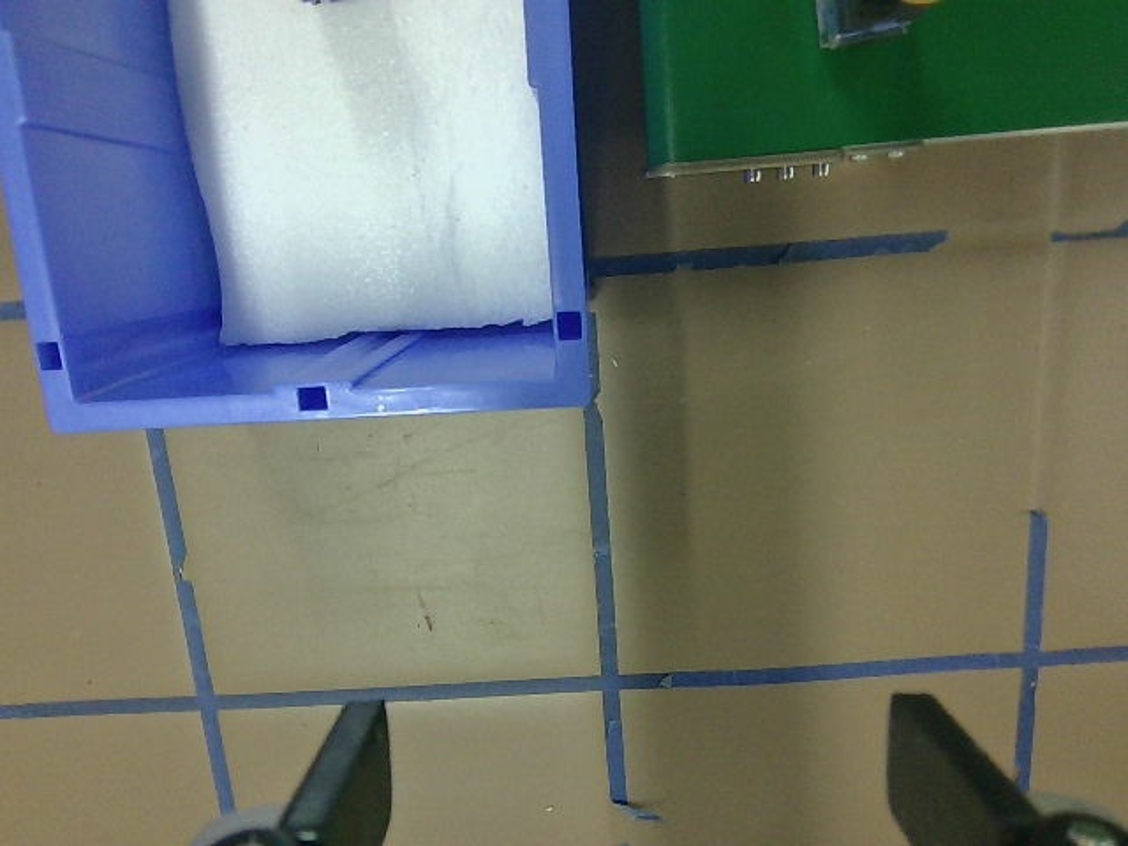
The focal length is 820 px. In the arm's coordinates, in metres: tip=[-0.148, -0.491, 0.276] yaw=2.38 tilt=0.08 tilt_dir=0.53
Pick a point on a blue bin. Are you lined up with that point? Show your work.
Blue bin: at (115, 254)
Going straight down, the gripper lands at: (607, 430)
Error right in the picture ~ -0.198 m
Error up in the picture ~ 0.096 m
Picture right, in the arm's axes = (cos(yaw), sin(yaw)) = (cos(2.38), sin(2.38)) = (-0.724, 0.690)
Picture up, in the arm's axes = (-sin(yaw), cos(yaw)) = (-0.690, -0.724)
Move = error right * picture right + error up * picture up = -0.198 * (-0.724, 0.690) + 0.096 * (-0.690, -0.724) = (0.077, -0.206) m
Goal = tip + move = (-0.148, -0.491) + (0.077, -0.206) = (-0.071, -0.697) m
Distance to move = sqrt(0.077**2 + (-0.206)**2) = 0.220 m
Lined up (within 0.02 m)? 0.220 >= 0.02, so no
